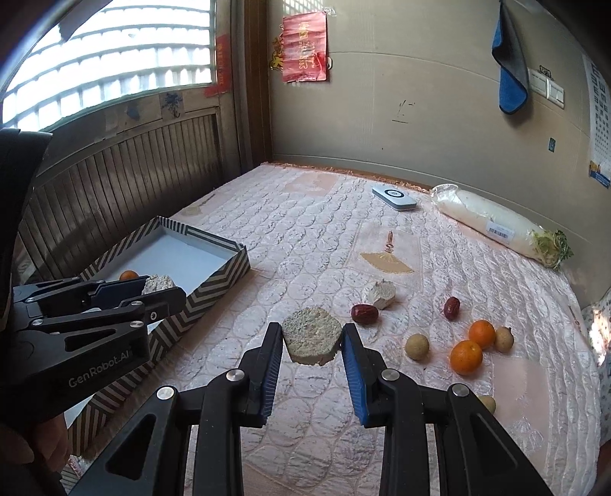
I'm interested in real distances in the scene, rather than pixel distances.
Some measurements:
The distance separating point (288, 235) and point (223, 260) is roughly 0.106 metres.
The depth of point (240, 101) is 0.620 metres.
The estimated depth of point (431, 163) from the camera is 0.634 metres.
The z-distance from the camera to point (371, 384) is 0.073 metres.
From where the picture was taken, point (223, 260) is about 0.311 metres away.
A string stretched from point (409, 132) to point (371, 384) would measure 0.777 metres.
